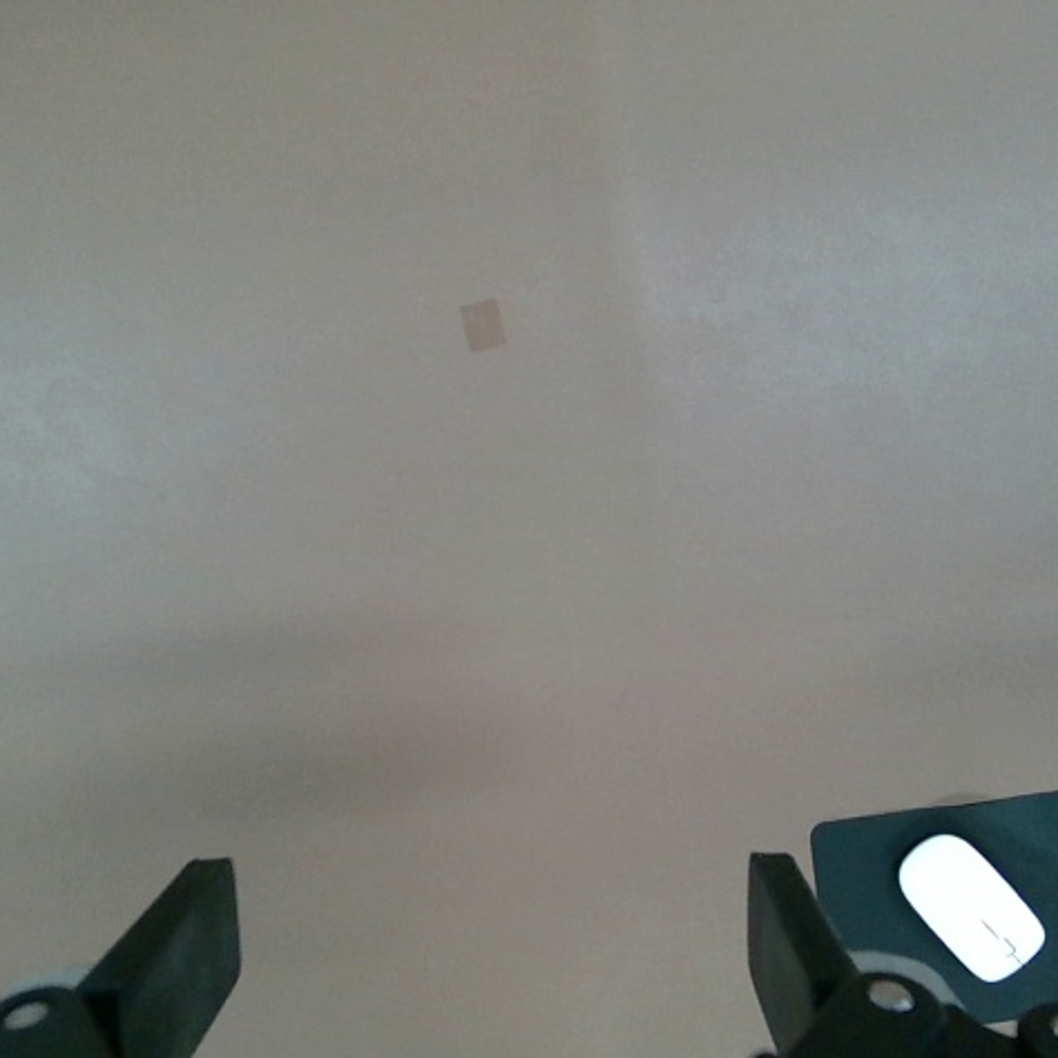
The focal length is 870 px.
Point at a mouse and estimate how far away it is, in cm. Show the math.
Location: (969, 907)
Endpoints: (918, 846), (1021, 966)
Size in the image = √((1021 − 918)² + (966 − 846)²) = 158 px
Real size ≈ 10.6 cm
Distance = focal length × real size / size in the image = 870 × 10.6 / 158 = 58.4 cm
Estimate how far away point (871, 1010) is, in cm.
10.1
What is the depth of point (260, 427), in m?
0.55
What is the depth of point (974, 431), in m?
0.55
